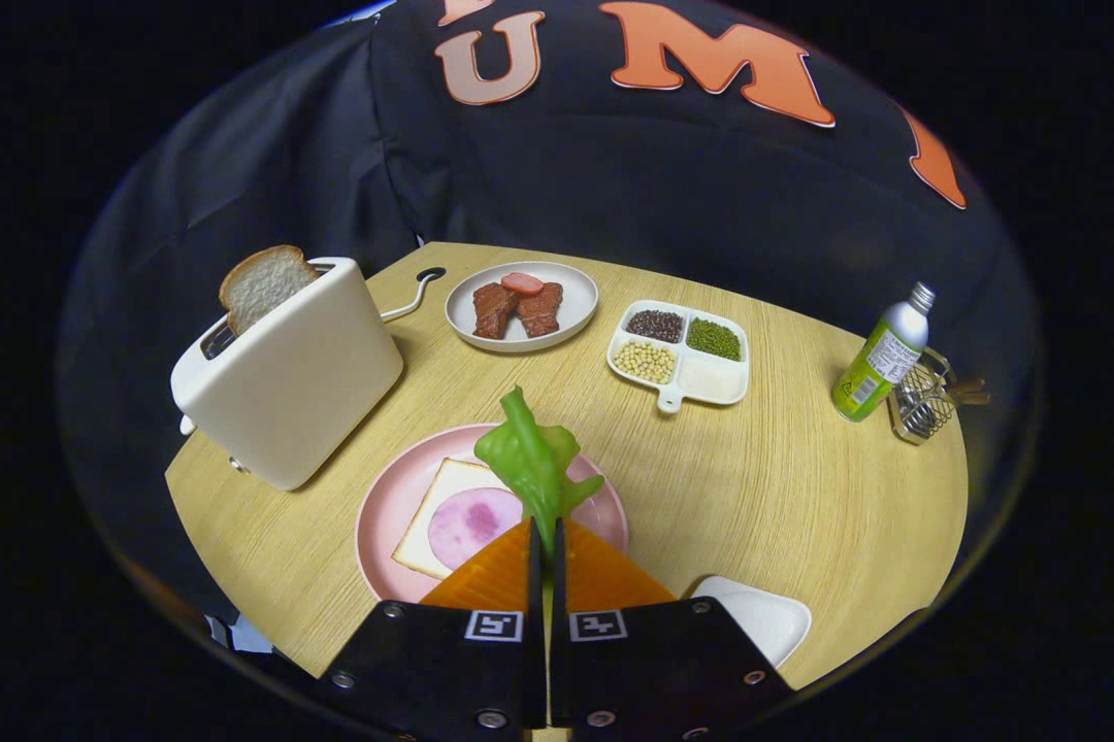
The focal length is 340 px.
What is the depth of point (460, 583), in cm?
8.5
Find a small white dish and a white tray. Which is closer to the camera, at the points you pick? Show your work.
Small white dish: pixel (578, 305), depth ~ 45.0 cm
White tray: pixel (692, 359), depth ~ 35.3 cm
Comparison: 35.3 < 45.0
Closer to the camera: white tray
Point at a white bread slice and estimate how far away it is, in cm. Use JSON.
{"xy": [275, 271], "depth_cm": 20.2}
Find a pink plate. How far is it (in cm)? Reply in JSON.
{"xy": [399, 583], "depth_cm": 19.2}
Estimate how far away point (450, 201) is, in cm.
83.0
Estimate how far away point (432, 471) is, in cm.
26.8
